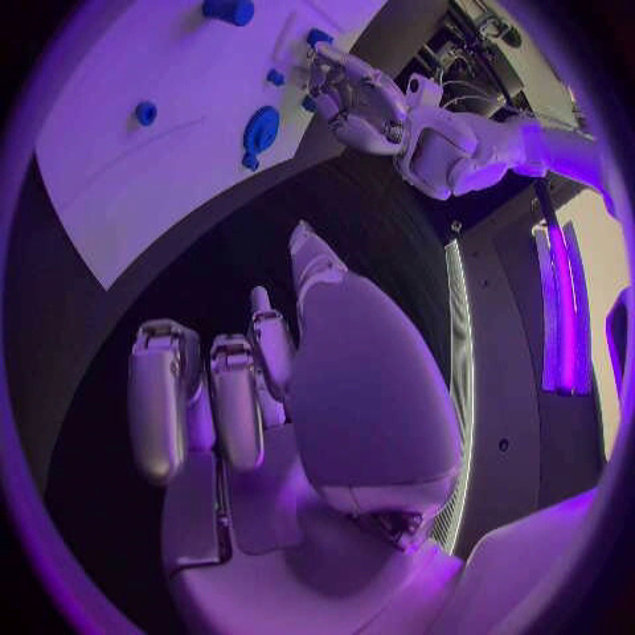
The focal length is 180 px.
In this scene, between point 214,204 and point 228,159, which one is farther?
point 214,204

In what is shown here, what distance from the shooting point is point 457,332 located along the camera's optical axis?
147.1cm

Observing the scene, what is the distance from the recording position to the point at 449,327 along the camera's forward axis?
154.2cm

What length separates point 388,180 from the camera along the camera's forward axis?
1628 millimetres

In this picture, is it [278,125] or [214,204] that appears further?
[214,204]

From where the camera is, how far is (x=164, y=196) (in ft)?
0.45

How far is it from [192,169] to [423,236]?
224.7cm

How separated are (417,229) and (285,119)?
1.98 meters

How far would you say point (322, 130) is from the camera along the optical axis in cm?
35.7

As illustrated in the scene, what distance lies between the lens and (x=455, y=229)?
201.7 cm

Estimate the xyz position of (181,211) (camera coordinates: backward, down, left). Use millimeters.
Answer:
(-180, -112, 171)

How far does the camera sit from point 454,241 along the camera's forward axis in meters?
2.06

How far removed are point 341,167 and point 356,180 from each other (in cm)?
14.7

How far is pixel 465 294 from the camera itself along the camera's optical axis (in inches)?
62.06

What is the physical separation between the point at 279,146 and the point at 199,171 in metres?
0.17

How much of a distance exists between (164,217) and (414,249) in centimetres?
182.1

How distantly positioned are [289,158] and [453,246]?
2.75m

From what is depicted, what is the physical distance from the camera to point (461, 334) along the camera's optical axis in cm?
142.9

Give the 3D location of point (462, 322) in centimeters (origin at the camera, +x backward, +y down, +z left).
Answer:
(-147.3, 3.7, -156.7)

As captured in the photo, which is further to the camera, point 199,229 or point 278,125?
point 199,229

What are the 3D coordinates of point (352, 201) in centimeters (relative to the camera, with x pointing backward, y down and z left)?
(-111.8, -64.4, -27.7)
